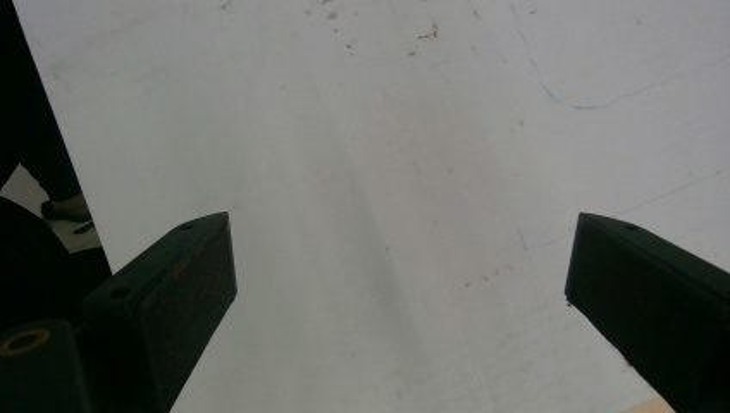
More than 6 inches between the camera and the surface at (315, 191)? yes
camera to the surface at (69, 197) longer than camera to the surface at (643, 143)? yes
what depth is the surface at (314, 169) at Estimated at 9.4 inches.
